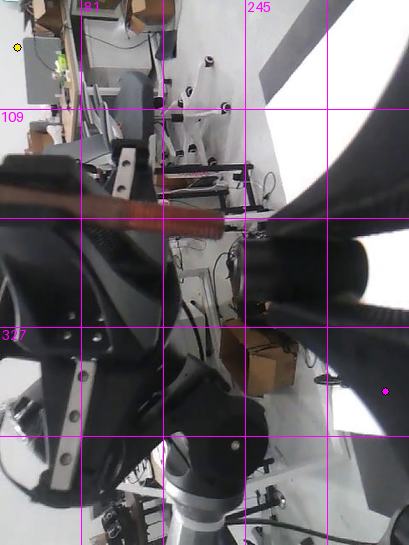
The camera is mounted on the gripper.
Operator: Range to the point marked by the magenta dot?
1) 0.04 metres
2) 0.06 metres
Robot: 2
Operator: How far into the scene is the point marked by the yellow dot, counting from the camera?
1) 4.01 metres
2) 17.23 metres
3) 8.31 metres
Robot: 1
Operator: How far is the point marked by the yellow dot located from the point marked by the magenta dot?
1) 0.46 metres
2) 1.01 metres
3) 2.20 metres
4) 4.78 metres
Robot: 4
